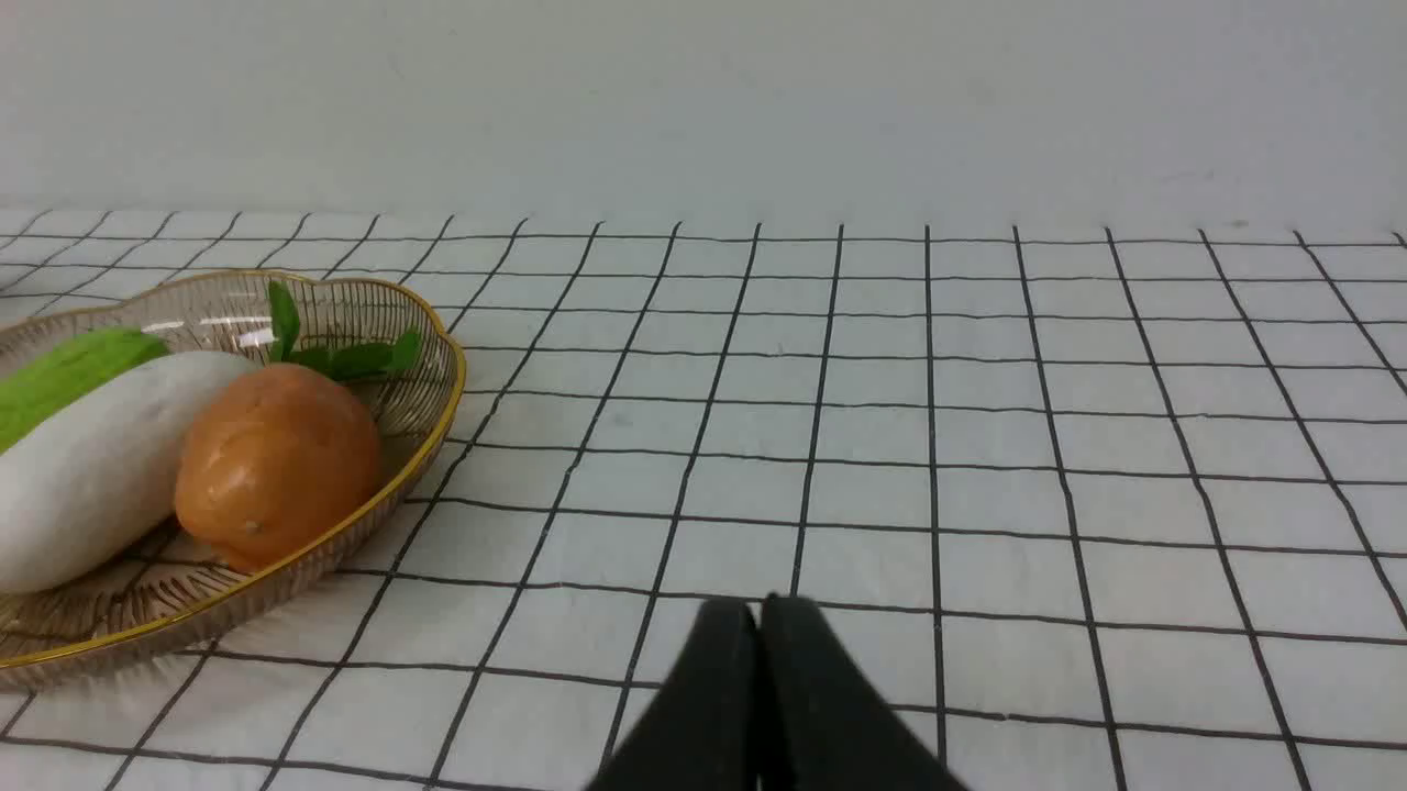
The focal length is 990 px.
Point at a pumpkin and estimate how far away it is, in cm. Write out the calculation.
Location: (280, 454)
Edge pixels: (201, 539), (349, 391)
Size in pixels = √((349 - 201)² + (539 - 391)²) = 209 px
Actual size ≈ 7.2 cm
Depth = focal length × actual size / size in pixels = 990 × 7.2 / 209 = 34.1 cm
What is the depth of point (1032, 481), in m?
0.393
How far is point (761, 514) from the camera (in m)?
0.384
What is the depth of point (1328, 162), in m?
0.527
